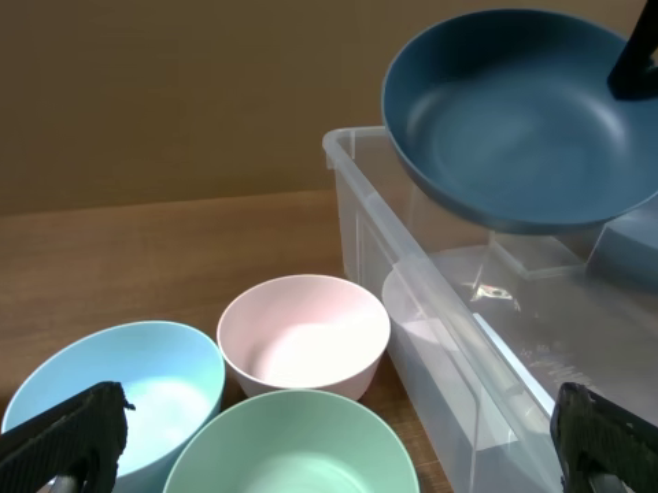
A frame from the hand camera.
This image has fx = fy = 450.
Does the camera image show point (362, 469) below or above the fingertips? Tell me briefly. Point (362, 469) appears below the fingertips in the camera image.
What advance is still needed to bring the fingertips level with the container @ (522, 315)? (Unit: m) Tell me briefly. The container @ (522, 315): 0.252m.
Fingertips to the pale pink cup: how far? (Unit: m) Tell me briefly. Approximately 0.266m.
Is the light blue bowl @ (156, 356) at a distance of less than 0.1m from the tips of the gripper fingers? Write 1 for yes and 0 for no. 0
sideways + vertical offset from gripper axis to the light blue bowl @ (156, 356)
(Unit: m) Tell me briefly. It's 0.131m to the left and 0.135m down.
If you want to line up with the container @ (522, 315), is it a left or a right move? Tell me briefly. My answer: right.
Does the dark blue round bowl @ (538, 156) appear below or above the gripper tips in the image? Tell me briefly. In the image, the dark blue round bowl @ (538, 156) is above the gripper tips.
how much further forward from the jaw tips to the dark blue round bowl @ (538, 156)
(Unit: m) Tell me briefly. That'd be 0.255m.
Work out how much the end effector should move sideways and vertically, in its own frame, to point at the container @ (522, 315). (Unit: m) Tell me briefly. Move 0.157m to the right and 0.152m down.
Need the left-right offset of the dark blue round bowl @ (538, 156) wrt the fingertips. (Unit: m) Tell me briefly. 0.145m to the right, more or less.
